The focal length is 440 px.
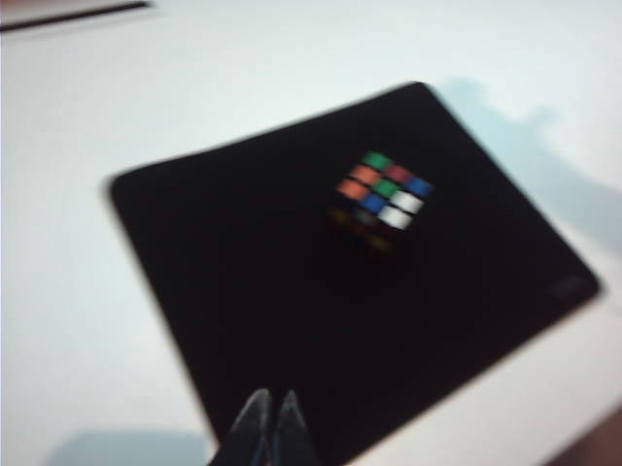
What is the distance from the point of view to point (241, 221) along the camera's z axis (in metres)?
0.387

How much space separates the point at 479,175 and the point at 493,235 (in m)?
0.071

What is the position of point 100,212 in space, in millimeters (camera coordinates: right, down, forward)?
(-185, -19, 374)

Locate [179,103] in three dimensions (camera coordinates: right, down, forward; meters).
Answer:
(-0.140, -0.131, 0.444)

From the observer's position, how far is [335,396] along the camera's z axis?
32.8cm

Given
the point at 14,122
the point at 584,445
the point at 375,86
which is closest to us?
the point at 584,445

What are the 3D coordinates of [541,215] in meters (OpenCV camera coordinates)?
(0.223, -0.019, 0.444)

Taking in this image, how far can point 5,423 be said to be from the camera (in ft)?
0.954

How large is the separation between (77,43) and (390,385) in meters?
0.455

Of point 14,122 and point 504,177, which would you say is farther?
point 504,177

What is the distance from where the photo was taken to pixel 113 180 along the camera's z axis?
1.275 ft

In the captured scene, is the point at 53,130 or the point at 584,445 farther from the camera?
the point at 53,130

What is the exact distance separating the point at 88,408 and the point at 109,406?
0.043ft

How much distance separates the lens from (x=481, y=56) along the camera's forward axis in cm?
55.7

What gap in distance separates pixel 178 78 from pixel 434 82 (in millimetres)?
289

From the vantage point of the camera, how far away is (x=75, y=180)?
1.263 ft

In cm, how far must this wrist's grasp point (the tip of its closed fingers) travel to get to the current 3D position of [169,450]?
24.8

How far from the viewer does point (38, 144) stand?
396 mm

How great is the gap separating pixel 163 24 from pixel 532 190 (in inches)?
17.24

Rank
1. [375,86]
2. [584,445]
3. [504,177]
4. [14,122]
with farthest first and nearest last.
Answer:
[375,86]
[504,177]
[14,122]
[584,445]

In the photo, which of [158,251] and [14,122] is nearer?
[158,251]

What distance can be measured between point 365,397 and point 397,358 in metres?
0.040

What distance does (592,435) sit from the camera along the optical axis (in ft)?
1.138

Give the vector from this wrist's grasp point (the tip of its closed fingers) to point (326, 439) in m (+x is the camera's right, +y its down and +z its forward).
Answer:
(0.014, 0.107, 0.218)

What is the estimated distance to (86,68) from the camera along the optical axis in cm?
44.6

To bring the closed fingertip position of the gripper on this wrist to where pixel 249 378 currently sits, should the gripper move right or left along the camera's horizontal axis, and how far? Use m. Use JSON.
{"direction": "left", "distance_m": 0.042}

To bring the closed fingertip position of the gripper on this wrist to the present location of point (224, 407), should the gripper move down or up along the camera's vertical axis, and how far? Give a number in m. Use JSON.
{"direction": "down", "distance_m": 0.085}
